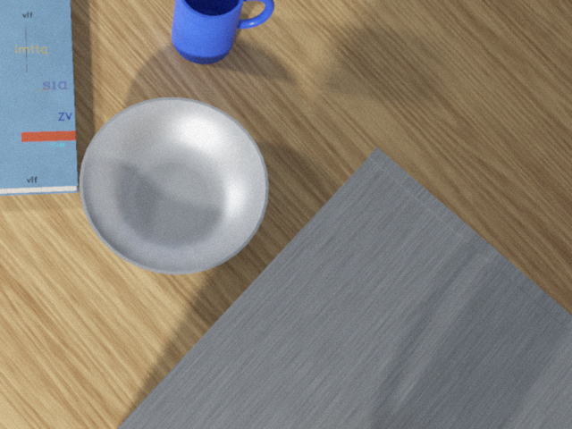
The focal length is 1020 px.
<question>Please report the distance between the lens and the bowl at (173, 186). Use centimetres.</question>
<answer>104.2 centimeters</answer>
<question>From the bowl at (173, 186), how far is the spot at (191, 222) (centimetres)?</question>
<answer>4.2 centimeters</answer>
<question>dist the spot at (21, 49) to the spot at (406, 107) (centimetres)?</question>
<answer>41.4 centimeters</answer>
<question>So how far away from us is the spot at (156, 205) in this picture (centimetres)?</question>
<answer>103.2 centimeters</answer>
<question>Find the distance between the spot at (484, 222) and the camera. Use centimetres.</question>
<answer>109.1 centimeters</answer>
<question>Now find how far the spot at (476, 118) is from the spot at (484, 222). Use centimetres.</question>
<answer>12.2 centimeters</answer>
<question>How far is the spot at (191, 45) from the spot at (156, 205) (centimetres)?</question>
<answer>17.2 centimeters</answer>
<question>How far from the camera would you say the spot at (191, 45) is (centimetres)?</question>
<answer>105.9 centimeters</answer>
